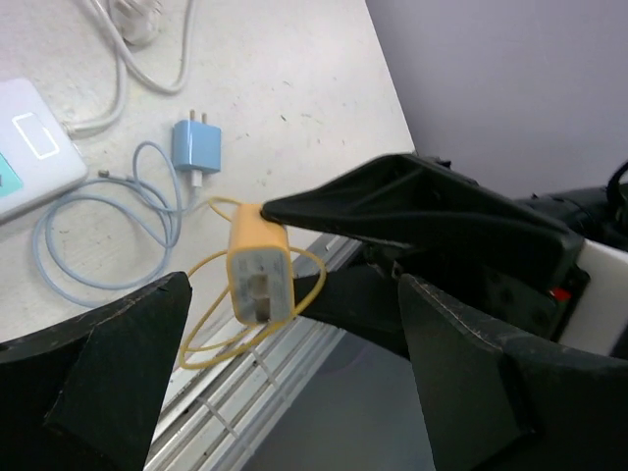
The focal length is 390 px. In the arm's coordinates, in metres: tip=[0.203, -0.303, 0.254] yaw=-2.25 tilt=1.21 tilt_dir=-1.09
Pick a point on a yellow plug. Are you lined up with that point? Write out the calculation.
Yellow plug: pixel (258, 252)
Where the gripper would land if lowered vertically: (248, 283)
Error right in the picture ≈ -0.001 m
Error up in the picture ≈ 0.013 m
Picture right, in the arm's axes = (cos(yaw), sin(yaw)) = (cos(-2.25), sin(-2.25)) = (-0.628, -0.778)
Picture up, in the arm's axes = (-sin(yaw), cos(yaw)) = (0.778, -0.628)
Move = error right · picture right + error up · picture up = -0.001 · (-0.628, -0.778) + 0.013 · (0.778, -0.628) = (0.011, -0.007) m
Goal = tip + move = (0.203, -0.303) + (0.011, -0.007) = (0.214, -0.310) m
Distance to move = √(0.011² + (-0.007)²) = 0.013 m
Lined up (within 0.02 m)? 0.013 < 0.02, so yes
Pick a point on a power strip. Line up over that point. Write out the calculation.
Power strip: pixel (42, 164)
Where the gripper would land if lowered vertically: (248, 283)
Error right in the picture ≈ -0.049 m
Error up in the picture ≈ 0.084 m
Picture right, in the arm's axes = (cos(yaw), sin(yaw)) = (cos(-2.25), sin(-2.25)) = (-0.628, -0.778)
Picture up, in the arm's axes = (-sin(yaw), cos(yaw)) = (0.778, -0.628)
Move = error right · picture right + error up · picture up = -0.049 · (-0.628, -0.778) + 0.084 · (0.778, -0.628) = (0.096, -0.015) m
Goal = tip + move = (0.203, -0.303) + (0.096, -0.015) = (0.299, -0.318) m
Distance to move = √(0.096² + (-0.015)²) = 0.097 m
Lined up before moving (within 0.02 m)? 0.097 ≥ 0.02, so no
